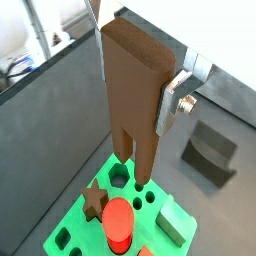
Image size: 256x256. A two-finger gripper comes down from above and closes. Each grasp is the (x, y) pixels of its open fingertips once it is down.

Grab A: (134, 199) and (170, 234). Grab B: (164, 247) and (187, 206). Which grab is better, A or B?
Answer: B

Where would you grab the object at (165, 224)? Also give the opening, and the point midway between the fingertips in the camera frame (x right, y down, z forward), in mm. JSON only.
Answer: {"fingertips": [[166, 238], [178, 215]], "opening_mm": 44, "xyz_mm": [96, 147, 311]}

